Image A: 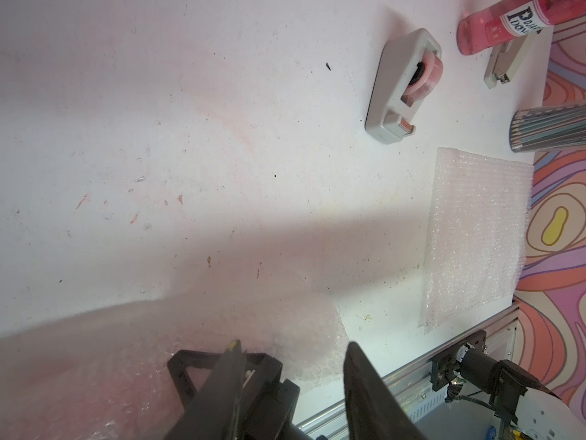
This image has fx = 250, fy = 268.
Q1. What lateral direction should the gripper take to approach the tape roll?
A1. Right.

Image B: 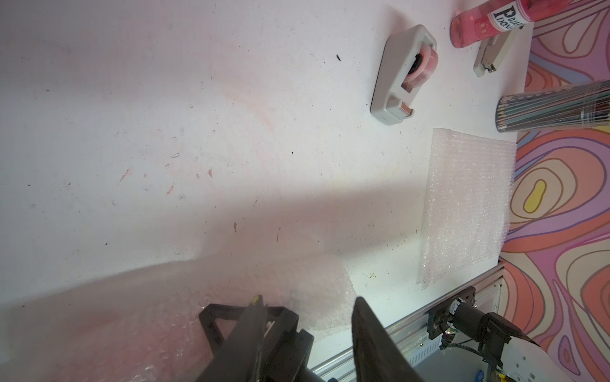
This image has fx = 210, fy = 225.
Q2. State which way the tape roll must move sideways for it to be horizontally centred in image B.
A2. Left.

